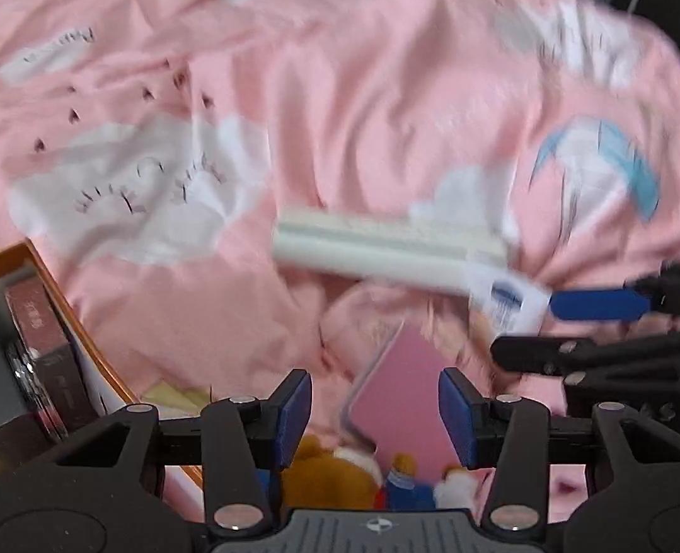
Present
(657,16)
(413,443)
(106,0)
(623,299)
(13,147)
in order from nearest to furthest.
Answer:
(623,299)
(413,443)
(13,147)
(106,0)
(657,16)

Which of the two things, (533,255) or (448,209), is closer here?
(533,255)

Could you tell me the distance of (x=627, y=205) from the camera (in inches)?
10.84

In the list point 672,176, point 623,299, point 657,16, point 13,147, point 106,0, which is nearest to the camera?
point 623,299

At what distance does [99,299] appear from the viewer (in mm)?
296

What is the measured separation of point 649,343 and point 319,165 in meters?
0.293

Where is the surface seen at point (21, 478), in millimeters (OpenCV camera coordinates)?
(-53, 33, 59)

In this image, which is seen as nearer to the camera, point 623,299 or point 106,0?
point 623,299

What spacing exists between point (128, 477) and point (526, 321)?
22.9 cm

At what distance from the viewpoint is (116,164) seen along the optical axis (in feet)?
1.224

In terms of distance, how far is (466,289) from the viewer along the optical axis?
30.0 centimetres

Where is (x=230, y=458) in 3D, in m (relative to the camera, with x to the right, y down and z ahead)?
(-0.020, 0.032, 0.078)

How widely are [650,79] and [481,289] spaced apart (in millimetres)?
403

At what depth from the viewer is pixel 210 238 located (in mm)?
363

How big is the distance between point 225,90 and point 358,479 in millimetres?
363

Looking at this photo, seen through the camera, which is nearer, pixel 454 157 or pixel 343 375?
pixel 343 375

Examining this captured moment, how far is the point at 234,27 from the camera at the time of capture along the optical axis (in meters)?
0.563

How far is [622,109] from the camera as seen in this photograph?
303mm

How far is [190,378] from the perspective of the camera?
0.921ft

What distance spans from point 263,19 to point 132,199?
0.383 m

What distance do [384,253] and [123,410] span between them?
22.8cm

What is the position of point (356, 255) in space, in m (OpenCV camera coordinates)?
(0.011, -0.014, 0.305)

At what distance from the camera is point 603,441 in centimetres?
7.5
